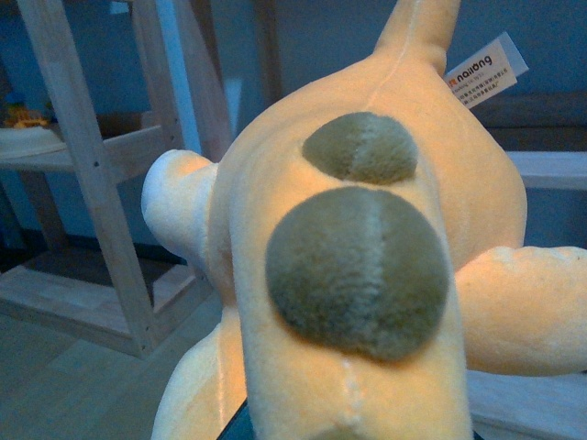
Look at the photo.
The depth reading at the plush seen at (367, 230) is 2.2 inches.
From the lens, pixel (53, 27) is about 23.1 inches away.
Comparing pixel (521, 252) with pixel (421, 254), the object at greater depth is pixel (521, 252).
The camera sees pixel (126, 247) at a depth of 29.9 inches.
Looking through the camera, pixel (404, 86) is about 5.2 inches away.
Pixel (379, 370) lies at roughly 2.0 inches from the camera.
